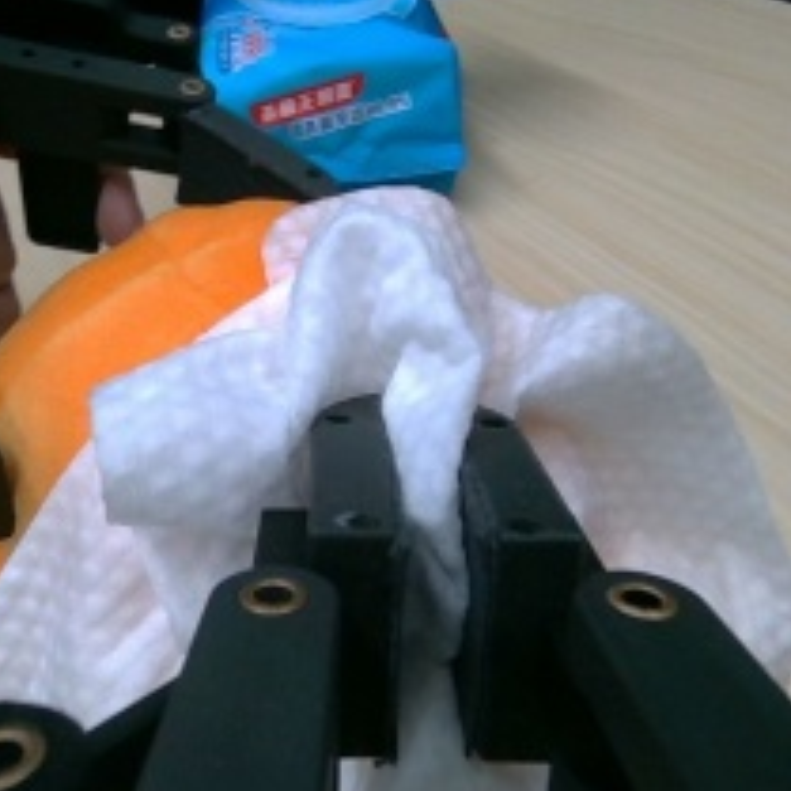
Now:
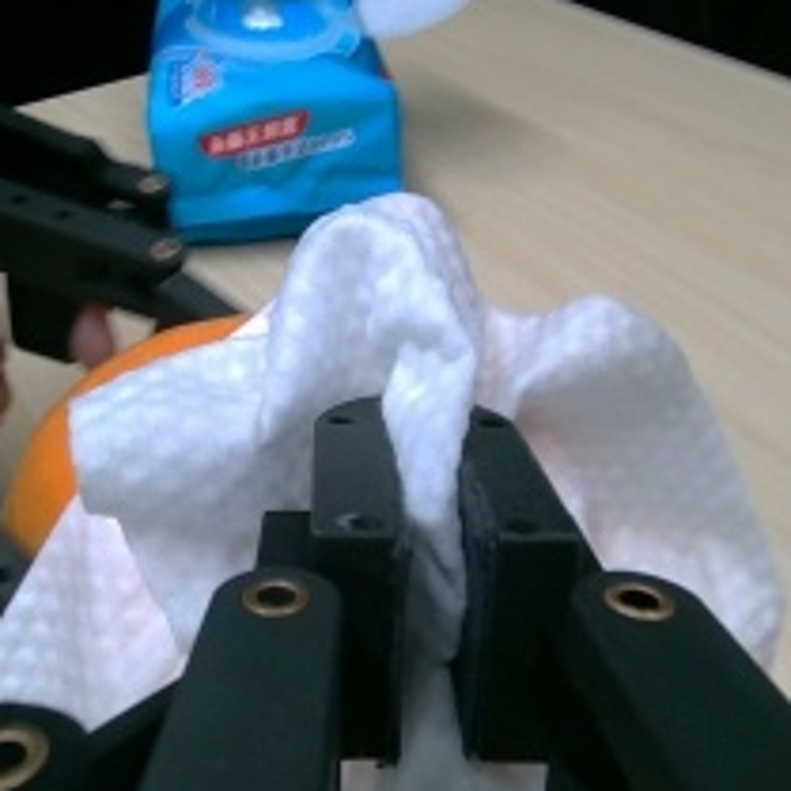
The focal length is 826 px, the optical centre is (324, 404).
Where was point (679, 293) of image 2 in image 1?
[766, 256]
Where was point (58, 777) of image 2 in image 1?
on the gripper
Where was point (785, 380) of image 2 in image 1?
out of view
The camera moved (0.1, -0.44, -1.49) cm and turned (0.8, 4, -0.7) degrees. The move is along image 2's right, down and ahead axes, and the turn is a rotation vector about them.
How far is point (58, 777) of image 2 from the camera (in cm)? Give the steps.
Same point in image 1: it moves with the camera, so can't triangulate
Estimated depth ~ 5.3 cm
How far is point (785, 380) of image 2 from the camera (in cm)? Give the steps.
Same point in image 1: out of view, so can't triangulate
Estimated depth ~ 30.5 cm
